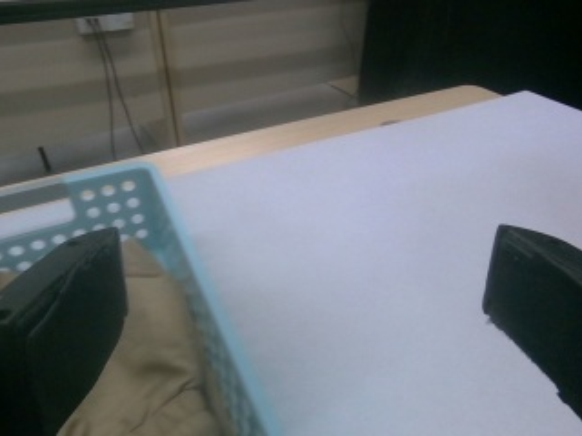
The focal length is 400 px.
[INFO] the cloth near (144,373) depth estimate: 22 centimeters
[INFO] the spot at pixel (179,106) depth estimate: 151 centimeters
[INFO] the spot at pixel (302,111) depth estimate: 200 centimeters
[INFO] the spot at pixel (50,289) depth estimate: 6 centimeters
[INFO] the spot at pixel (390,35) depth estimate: 145 centimeters
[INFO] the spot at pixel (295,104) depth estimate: 206 centimeters
